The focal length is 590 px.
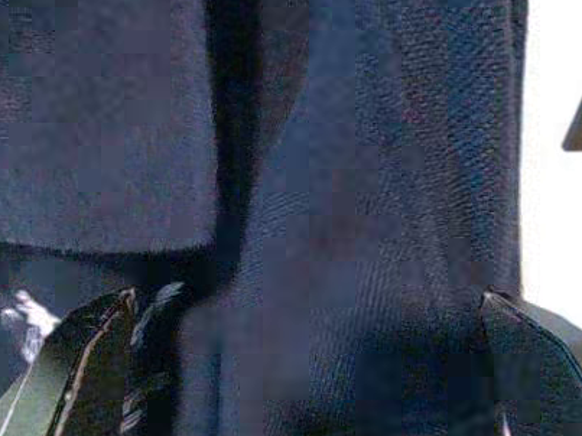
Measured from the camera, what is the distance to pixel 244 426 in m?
0.123

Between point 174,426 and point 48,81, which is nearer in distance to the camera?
point 48,81

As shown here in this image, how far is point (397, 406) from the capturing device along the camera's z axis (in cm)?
11.4

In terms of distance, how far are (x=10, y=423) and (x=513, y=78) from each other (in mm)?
87

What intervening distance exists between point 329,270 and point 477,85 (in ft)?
0.134

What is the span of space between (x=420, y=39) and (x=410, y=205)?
0.094 feet

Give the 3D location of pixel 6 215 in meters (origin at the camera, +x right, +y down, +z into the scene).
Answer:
(-0.052, 0.000, 0.104)

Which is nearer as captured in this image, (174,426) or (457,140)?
(457,140)

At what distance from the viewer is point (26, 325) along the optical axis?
13.3 cm

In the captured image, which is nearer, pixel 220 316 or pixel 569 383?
pixel 569 383

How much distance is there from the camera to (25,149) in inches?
3.90

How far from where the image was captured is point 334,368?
0.114m

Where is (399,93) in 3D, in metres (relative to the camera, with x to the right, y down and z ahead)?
(0.017, -0.020, 0.092)

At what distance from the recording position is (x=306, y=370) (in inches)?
4.53

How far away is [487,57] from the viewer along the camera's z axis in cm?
8.9

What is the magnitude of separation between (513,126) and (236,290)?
0.196ft

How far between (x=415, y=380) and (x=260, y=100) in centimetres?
6.0

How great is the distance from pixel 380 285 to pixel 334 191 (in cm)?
2.0

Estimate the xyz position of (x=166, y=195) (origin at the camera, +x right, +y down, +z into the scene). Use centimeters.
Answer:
(-2.3, -0.4, 10.7)

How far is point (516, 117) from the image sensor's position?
9.6 centimetres

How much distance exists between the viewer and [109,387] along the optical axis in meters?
0.088
